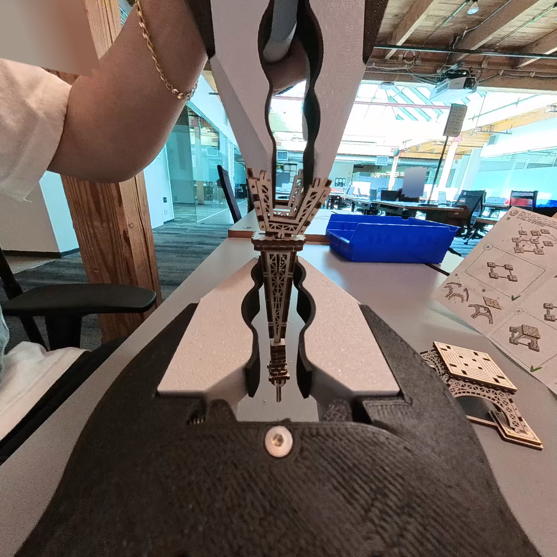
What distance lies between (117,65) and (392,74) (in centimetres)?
590.2

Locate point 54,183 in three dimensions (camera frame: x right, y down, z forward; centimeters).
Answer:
(-250.4, -106.0, 260.7)

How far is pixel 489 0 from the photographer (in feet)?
10.560

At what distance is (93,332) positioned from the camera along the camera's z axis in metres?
1.500

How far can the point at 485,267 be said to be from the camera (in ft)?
1.104

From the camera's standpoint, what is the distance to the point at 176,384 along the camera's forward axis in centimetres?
6.4

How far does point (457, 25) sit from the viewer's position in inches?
143.57

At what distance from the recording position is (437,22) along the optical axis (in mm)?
3595

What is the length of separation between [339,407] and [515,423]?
0.752 feet

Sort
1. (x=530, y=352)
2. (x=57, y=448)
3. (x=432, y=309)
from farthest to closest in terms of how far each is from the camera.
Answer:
(x=432, y=309)
(x=530, y=352)
(x=57, y=448)

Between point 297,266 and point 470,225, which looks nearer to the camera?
point 297,266

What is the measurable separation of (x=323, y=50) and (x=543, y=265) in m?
0.375

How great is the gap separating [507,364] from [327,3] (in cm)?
36.6

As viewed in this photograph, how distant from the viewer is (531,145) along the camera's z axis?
4665 millimetres

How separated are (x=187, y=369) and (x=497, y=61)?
692.9 cm

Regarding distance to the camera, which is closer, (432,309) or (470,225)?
(432,309)

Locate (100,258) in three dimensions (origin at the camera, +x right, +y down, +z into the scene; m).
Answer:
(-0.619, -0.068, 0.811)

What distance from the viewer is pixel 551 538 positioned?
0.131m

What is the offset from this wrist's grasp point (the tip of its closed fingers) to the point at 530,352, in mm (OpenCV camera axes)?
(283, 98, 110)

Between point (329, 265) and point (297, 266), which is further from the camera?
point (329, 265)

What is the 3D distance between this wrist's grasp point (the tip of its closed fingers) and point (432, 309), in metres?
0.353

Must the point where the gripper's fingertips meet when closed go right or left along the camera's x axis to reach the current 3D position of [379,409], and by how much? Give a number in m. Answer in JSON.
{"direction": "right", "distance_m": 0.026}

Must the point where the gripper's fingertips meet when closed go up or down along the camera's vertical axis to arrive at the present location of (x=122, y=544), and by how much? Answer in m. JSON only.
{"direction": "down", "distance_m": 0.057}

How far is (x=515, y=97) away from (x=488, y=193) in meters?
1.894

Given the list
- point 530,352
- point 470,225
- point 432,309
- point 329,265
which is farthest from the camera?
point 470,225

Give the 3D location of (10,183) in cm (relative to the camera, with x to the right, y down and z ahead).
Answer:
(-29.6, -10.5, 25.8)

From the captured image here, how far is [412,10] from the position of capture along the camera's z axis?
3369mm
